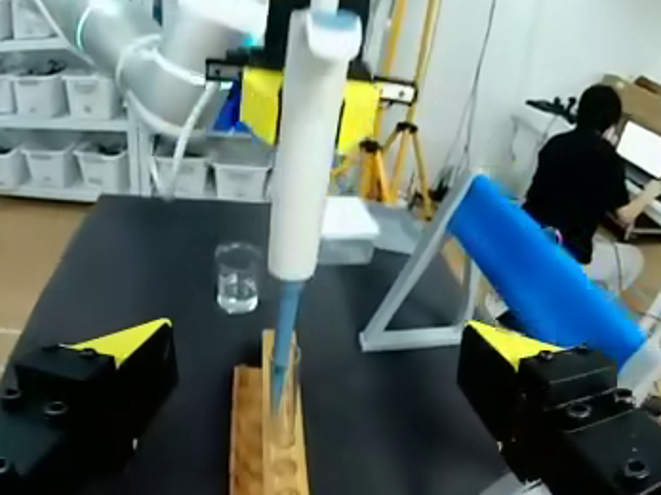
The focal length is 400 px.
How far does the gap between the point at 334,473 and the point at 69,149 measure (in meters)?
2.144

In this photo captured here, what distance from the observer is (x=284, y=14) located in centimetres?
21.8

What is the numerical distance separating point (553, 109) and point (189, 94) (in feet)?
7.717

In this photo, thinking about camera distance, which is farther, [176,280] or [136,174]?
[136,174]

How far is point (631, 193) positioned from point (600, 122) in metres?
0.431

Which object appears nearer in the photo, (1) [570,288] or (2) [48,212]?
(1) [570,288]

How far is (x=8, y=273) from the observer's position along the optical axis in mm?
1442

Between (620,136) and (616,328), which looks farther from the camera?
(620,136)

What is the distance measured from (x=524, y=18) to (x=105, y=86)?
2.645m

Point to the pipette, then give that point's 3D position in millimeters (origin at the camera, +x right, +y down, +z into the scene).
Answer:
(303,149), at (-11, -40, 159)

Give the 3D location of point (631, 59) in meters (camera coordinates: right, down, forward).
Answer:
(2.656, -1.492, 2.478)

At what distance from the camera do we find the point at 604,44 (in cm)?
237.9

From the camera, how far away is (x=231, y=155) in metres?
2.132

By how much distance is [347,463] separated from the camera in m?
0.394

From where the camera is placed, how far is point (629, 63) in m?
2.497

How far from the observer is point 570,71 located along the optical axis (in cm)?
247.3

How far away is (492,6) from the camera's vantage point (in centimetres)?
212.5

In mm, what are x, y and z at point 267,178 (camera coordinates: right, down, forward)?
(-329, -360, 2059)
